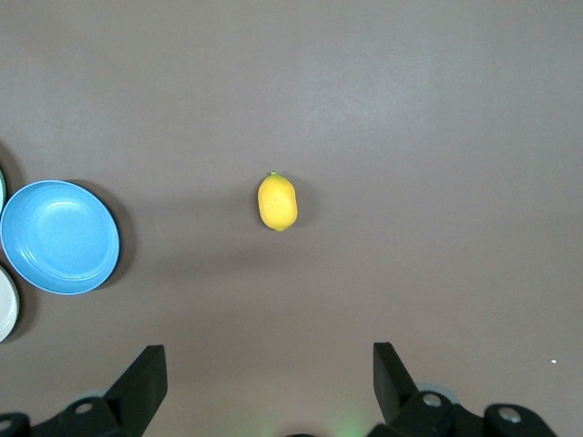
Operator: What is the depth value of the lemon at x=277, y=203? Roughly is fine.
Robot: 536 mm
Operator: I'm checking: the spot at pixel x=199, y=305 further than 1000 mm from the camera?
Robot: no
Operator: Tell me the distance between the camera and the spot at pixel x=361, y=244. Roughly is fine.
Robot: 601 mm
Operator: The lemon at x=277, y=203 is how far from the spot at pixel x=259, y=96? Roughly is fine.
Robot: 171 mm
